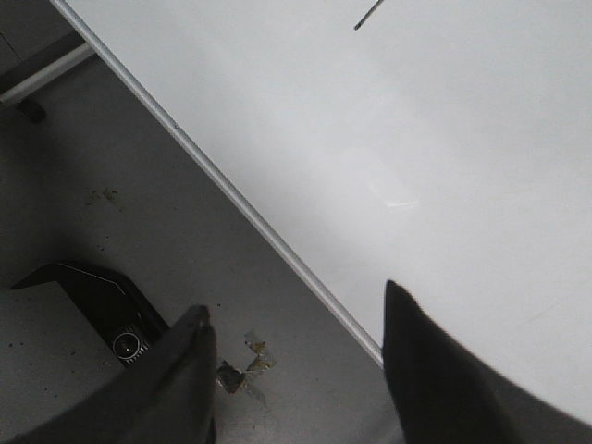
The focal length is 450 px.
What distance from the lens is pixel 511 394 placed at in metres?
0.072

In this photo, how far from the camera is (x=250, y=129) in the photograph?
1.355 ft

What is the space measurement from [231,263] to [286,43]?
2.235ft

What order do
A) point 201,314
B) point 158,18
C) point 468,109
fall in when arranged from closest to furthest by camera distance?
point 201,314 → point 468,109 → point 158,18

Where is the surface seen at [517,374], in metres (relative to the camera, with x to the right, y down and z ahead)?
(0.169, 0.126, 0.354)

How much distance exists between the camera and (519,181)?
0.981 ft

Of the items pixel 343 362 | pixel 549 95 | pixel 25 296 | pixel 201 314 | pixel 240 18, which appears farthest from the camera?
pixel 343 362

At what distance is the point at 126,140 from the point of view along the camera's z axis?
991mm

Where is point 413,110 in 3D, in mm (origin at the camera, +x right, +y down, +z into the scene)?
(81, -72, 322)

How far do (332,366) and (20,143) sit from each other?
815mm

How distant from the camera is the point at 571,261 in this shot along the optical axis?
0.986 ft

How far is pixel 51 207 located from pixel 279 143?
749 millimetres

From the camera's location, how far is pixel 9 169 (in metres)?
0.956

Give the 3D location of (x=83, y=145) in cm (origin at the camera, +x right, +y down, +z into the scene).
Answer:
(-46.3, -14.3, 98.0)

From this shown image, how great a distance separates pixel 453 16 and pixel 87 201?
0.882 m

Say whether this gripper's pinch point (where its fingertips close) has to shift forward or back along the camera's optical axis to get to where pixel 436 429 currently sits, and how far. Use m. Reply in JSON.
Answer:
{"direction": "back", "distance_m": 0.036}

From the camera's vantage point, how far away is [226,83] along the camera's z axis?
411 mm

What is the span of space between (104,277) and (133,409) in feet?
3.025

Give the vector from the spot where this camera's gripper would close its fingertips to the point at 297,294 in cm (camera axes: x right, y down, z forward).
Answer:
(-0.5, 14.8, 87.1)

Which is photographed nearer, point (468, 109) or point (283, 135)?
point (468, 109)

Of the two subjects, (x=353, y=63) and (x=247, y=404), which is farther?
(x=247, y=404)

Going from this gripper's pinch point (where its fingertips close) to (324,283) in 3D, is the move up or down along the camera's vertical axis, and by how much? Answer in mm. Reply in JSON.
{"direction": "down", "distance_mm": 35}

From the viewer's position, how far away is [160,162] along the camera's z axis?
3.259ft

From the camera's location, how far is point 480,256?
13.14 inches

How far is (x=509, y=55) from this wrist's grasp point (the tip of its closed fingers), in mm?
234

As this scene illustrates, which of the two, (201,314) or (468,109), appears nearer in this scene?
(201,314)

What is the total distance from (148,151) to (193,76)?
0.611 meters
